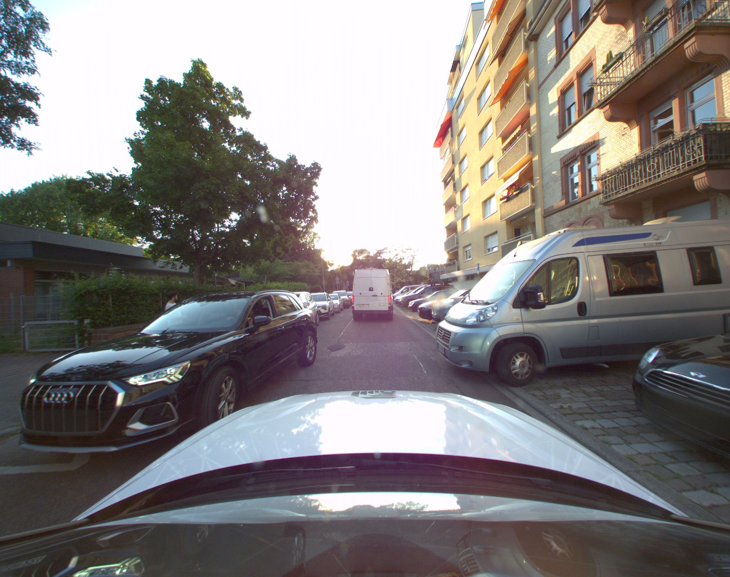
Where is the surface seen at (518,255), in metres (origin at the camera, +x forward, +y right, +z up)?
(5.05, 2.74, 0.57)

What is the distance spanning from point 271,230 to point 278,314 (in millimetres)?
11972

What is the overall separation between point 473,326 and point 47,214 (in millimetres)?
65282

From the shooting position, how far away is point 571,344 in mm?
4256

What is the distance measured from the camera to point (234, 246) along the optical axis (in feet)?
41.3

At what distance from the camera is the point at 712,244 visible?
4300 millimetres

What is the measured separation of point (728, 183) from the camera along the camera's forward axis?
21.8 ft

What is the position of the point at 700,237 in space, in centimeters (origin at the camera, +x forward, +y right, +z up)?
(435, 526, 77)

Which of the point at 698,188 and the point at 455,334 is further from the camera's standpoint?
the point at 698,188

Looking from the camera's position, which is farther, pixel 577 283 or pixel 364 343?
pixel 364 343

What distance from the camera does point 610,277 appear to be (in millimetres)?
5196

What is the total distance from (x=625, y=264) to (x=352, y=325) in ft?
29.4

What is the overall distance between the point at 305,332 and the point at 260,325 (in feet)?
5.41

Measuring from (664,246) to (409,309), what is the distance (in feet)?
55.0

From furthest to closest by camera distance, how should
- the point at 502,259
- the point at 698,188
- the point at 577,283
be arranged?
the point at 698,188 > the point at 502,259 > the point at 577,283

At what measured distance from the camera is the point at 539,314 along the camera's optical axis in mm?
4295

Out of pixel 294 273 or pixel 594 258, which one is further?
pixel 294 273

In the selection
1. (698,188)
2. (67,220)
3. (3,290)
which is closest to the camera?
(698,188)

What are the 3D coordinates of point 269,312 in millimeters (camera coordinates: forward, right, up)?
(4848, -1788, -439)

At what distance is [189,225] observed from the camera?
1168cm

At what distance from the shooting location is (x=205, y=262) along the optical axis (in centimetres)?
1383

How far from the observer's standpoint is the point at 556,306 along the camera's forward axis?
430 cm

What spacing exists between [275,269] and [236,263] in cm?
1199
